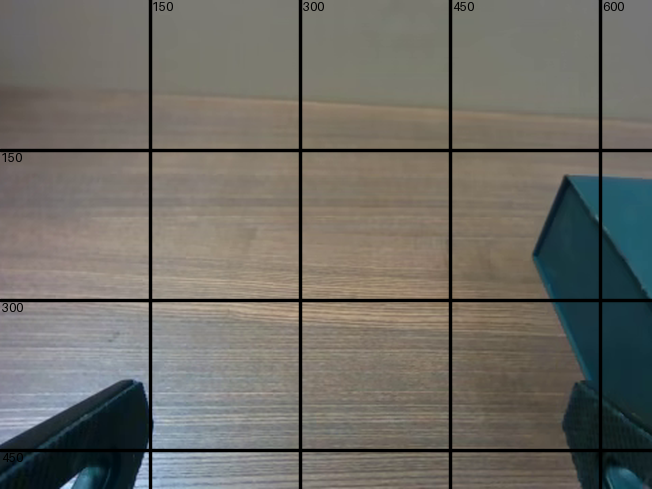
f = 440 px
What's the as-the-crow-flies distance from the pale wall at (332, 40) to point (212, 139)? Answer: 0.193 m
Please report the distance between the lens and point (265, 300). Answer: 0.322 m
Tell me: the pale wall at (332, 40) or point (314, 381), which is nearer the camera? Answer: point (314, 381)
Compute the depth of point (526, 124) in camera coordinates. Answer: 0.556 m
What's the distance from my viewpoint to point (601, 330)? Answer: 0.260 m
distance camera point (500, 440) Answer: 0.241 m
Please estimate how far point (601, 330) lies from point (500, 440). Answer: 0.094 m
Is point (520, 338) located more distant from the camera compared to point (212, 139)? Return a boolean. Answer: false
